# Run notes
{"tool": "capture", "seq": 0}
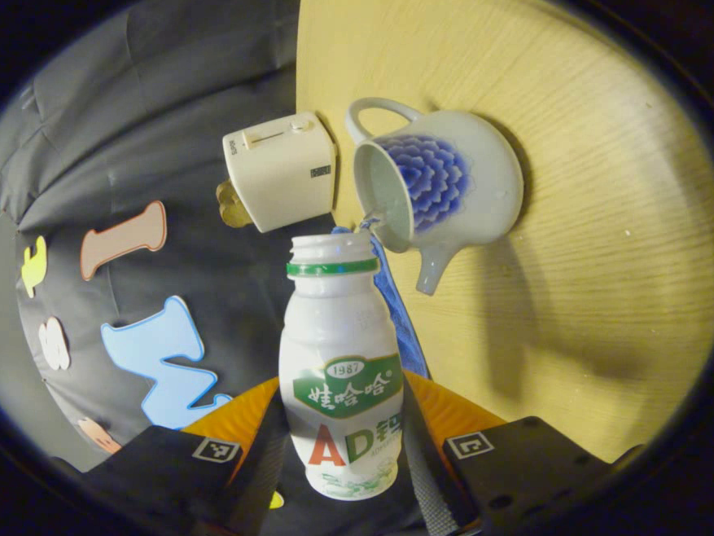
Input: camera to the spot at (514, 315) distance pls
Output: 16.4 centimetres.
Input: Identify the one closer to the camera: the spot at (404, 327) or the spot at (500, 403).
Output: That's the spot at (500, 403).
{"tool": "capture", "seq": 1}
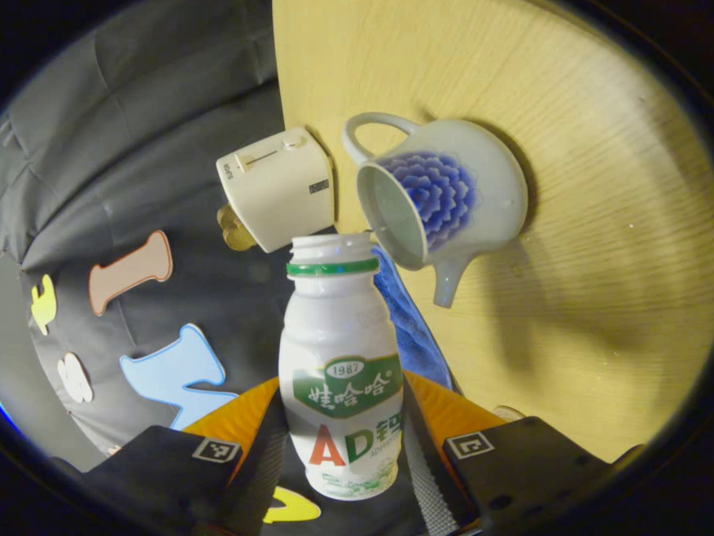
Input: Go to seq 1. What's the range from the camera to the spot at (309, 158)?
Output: Estimated at 32.5 centimetres.
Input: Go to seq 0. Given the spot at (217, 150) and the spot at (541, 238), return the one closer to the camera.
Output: The spot at (541, 238) is closest.
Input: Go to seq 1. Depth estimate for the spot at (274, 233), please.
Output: Roughly 41.8 centimetres from the viewpoint.
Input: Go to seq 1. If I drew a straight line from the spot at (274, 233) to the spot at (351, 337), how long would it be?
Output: Best guess: 36.6 centimetres.
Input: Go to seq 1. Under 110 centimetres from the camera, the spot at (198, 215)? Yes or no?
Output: Yes
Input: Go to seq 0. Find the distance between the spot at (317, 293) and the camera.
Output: Approximately 9.1 centimetres.
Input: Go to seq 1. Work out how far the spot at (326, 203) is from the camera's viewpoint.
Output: 41.8 centimetres, roughly.
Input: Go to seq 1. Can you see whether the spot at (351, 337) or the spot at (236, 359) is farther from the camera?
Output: Looks like the spot at (236, 359).
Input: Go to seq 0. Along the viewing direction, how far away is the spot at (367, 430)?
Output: About 8.6 centimetres.
